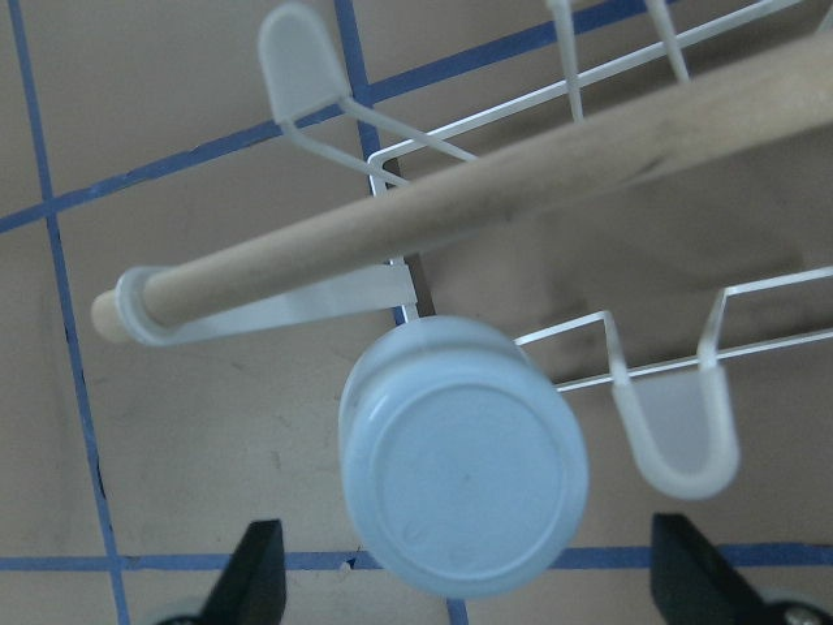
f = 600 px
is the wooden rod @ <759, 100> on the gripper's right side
Yes
